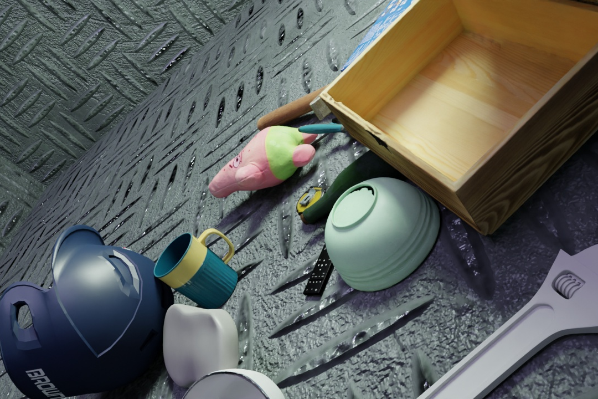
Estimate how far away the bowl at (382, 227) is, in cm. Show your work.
Edges: (325, 233), (438, 233)
Real size ~ 13.8 cm
Size in the image = 438 - 325 = 113 px
Focal length ~ 510 px
Depth = focal length * real size / size in the image = 510 * 13.8 / 113 = 62.3 cm
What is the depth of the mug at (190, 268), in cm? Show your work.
Edges: (168, 245), (234, 290)
Real size ~ 12.7 cm
Size in the image = sqrt((234 - 168)**2 + (290 - 245)**2) = 80 px
Depth = focal length * real size / size in the image = 510 * 12.7 / 80 = 81.0 cm
